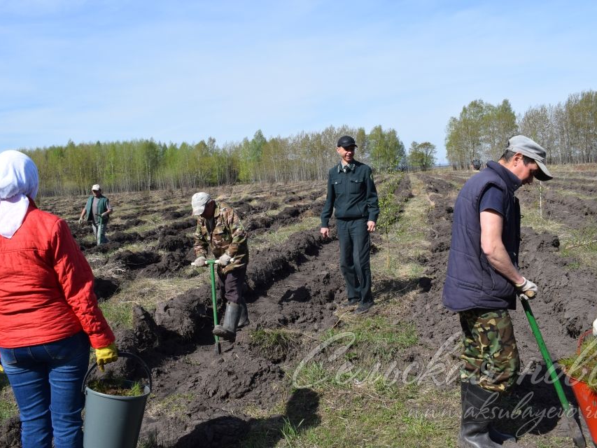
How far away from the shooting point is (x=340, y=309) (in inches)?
270

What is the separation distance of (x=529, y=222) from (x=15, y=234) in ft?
44.0

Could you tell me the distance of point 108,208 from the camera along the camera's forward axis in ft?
38.9

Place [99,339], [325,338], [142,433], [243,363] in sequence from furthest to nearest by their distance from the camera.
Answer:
1. [325,338]
2. [243,363]
3. [142,433]
4. [99,339]

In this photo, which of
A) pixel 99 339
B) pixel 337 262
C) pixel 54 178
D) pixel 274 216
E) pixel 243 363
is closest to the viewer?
pixel 99 339

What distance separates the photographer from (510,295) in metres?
3.14

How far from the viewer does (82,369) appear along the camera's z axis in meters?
2.79

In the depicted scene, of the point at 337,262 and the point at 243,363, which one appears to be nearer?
the point at 243,363

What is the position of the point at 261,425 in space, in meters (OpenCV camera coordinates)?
(-0.29, 1.59, 3.97)

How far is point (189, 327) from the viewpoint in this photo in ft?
20.2

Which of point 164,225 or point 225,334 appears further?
point 164,225

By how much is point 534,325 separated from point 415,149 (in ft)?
61.1

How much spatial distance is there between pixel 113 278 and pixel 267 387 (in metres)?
5.29

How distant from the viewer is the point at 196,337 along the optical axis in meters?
6.34

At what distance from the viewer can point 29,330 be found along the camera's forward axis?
2.61m

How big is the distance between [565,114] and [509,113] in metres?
5.75

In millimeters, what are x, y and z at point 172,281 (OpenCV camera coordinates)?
(-2266, 1026, 9029)

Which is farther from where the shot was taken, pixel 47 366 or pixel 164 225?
pixel 164 225

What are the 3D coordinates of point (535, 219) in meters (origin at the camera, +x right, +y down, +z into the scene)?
(6.46, -0.12, 13.87)

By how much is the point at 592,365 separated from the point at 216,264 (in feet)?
12.3

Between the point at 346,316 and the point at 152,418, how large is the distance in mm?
2883

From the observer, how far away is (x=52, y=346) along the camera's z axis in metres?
2.63

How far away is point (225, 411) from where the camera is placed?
4157 mm
